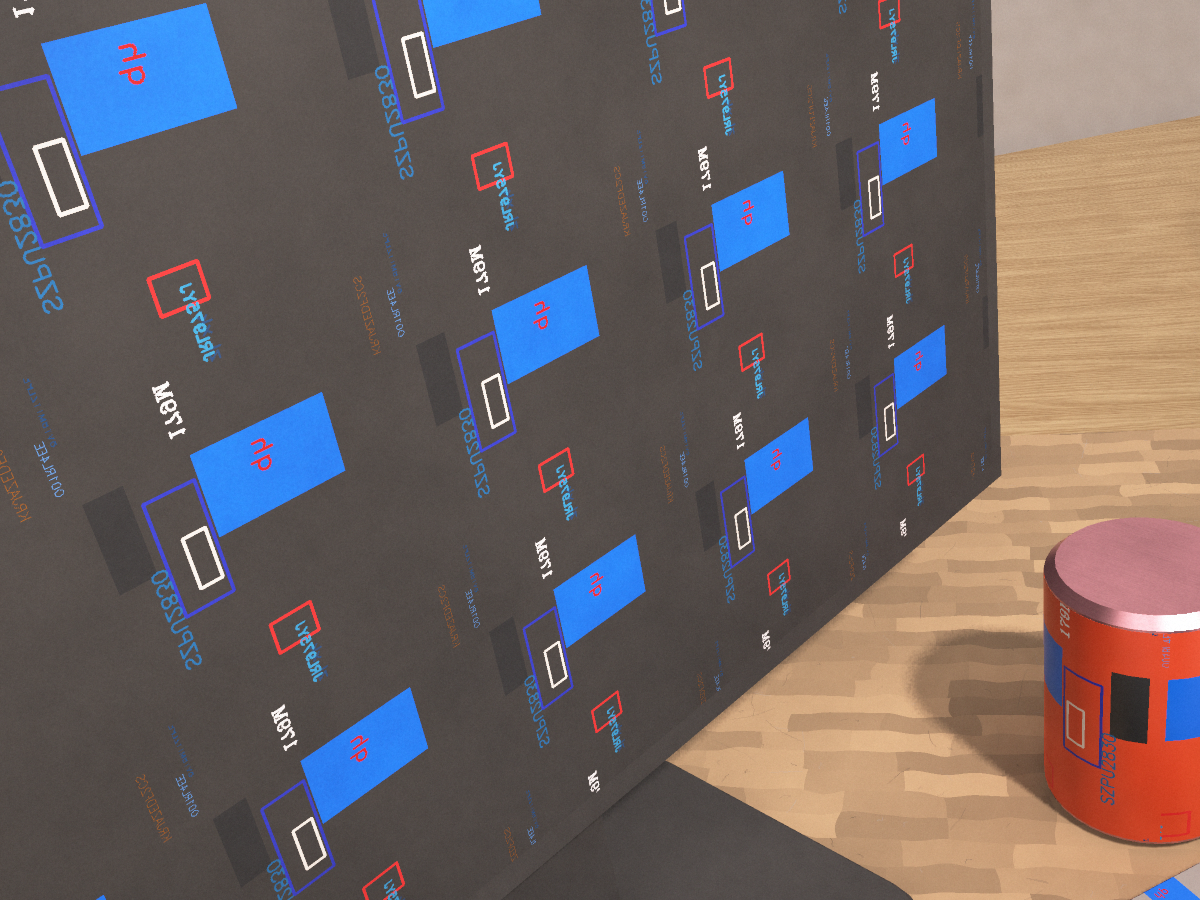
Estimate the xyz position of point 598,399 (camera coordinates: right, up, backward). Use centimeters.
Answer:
(0.0, 1.6, -38.2)

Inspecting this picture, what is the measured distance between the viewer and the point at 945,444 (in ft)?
1.771

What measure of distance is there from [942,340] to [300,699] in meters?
0.315

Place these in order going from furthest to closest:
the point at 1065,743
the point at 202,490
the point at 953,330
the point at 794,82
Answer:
the point at 953,330 → the point at 1065,743 → the point at 794,82 → the point at 202,490

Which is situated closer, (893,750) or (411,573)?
(411,573)

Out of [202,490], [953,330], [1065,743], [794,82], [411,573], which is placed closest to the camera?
[202,490]

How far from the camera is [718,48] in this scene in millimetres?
384

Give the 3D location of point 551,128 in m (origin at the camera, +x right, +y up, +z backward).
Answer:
(-0.014, 0.090, -0.345)

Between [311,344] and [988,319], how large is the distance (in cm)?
34.1

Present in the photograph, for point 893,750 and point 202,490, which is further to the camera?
point 893,750

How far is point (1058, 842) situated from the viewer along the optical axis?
492 millimetres

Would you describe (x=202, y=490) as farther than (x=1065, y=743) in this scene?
No

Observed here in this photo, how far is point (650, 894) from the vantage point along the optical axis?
0.490 m

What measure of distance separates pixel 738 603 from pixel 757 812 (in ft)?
0.377

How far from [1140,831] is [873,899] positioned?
108 millimetres

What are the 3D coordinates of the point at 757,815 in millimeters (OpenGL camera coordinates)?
(66, -154, -518)

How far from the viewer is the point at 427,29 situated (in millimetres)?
309

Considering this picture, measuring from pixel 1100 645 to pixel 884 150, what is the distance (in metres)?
0.199

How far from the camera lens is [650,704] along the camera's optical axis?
0.434m

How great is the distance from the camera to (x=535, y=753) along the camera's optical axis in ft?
1.306

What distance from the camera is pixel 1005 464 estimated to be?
2.480 ft

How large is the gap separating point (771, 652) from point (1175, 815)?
16.5 centimetres

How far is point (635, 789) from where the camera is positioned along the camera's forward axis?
0.544m
